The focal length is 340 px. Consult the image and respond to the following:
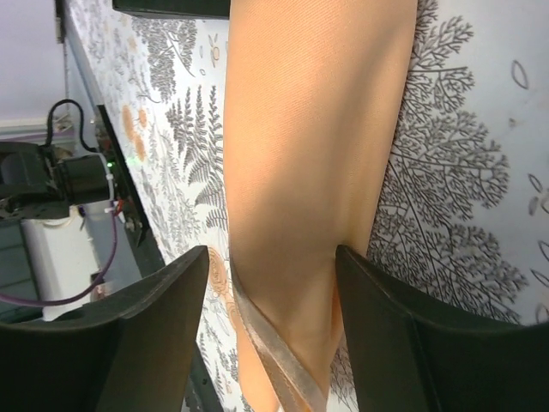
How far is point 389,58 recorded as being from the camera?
10.6cm

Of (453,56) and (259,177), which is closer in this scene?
(453,56)

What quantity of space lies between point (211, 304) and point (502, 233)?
0.786 ft

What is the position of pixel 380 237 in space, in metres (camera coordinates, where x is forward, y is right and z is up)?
(0.136, 0.043, -0.011)

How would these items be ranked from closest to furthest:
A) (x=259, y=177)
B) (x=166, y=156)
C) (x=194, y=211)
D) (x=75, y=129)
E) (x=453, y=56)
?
1. (x=453, y=56)
2. (x=259, y=177)
3. (x=194, y=211)
4. (x=166, y=156)
5. (x=75, y=129)

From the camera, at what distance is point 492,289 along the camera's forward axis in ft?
0.345

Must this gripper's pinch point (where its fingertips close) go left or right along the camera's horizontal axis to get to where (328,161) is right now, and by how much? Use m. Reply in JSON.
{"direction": "right", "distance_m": 0.020}

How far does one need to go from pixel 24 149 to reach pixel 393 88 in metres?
0.414

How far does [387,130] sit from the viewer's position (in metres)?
0.117

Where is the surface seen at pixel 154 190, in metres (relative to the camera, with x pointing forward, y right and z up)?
(0.350, -0.125, 0.021)

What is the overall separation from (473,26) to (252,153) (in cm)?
7.8

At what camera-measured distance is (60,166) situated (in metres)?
0.409

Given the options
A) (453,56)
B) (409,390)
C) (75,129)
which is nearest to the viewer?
(409,390)

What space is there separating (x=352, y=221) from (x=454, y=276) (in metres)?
0.040

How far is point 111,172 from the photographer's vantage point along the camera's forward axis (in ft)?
1.421

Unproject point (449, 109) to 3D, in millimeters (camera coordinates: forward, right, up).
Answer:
(104, 54, 31)

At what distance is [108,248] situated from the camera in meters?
0.665

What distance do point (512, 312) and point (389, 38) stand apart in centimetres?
9.2

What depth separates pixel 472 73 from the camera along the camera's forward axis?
0.319ft

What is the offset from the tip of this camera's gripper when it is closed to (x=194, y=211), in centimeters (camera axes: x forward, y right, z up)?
(13.0, -6.5, 1.8)

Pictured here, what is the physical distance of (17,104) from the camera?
646mm

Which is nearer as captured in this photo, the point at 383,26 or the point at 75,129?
the point at 383,26

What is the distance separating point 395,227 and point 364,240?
1.4 centimetres

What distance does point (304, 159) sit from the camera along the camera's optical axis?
11.9 centimetres

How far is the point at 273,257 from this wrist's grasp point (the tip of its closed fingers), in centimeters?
1.5

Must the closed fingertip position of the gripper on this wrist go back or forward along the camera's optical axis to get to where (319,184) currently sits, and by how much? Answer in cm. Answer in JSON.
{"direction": "back", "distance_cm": 2.6}

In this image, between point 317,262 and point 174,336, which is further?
point 317,262
